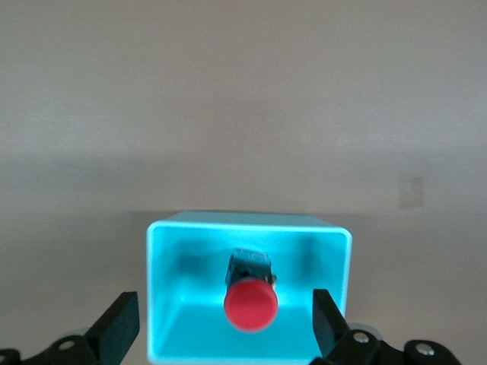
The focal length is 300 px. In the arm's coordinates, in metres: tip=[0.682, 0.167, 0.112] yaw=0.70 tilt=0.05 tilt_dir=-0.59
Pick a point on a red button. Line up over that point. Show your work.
Red button: at (251, 304)
Where the gripper would land: (233, 231)
Gap right in the picture ≈ 0.014 m
Gap up in the picture ≈ -0.026 m
Picture right, in the arm's axes = (cos(yaw), sin(yaw)) = (cos(0.70), sin(0.70)) = (0.765, 0.644)
Picture up, in the arm's axes = (-sin(yaw), cos(yaw)) = (-0.644, 0.765)
Move = gap right × picture right + gap up × picture up = 0.014 × (0.765, 0.644) + (-0.026) × (-0.644, 0.765) = (0.027, -0.011) m
Goal = tip + move = (0.682, 0.167) + (0.027, -0.011) = (0.709, 0.156) m
Length of the move = √(0.027² + (-0.011)²) = 0.029 m
Lined up before the move (within 0.02 m)? 0.029 ≥ 0.02, so no
